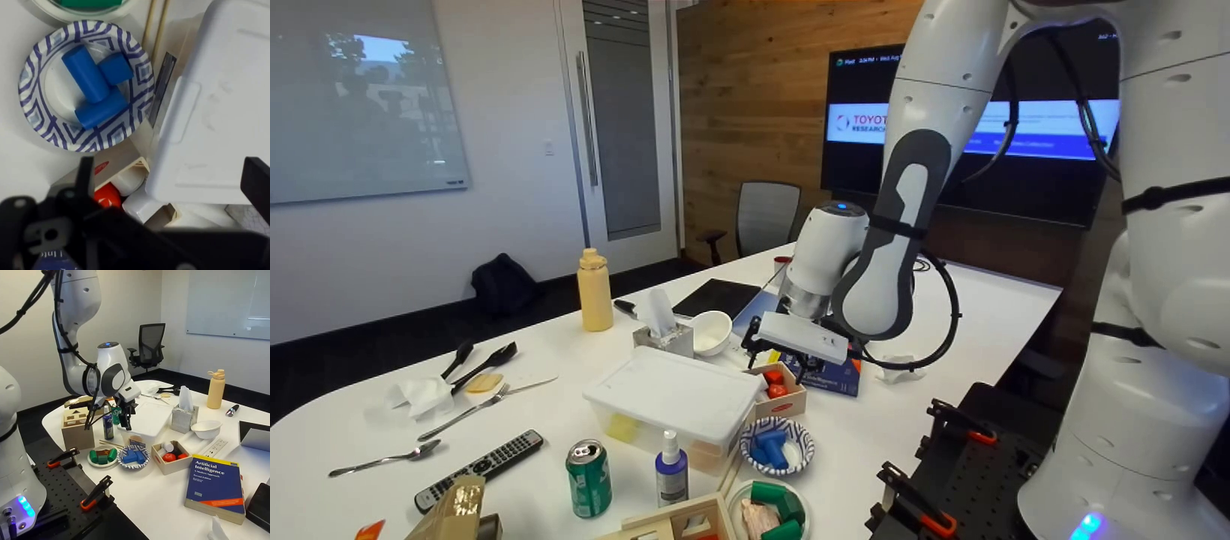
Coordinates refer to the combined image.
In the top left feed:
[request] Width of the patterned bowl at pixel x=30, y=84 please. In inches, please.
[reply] 5.8
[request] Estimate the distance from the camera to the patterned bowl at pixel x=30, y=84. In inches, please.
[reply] 11.0
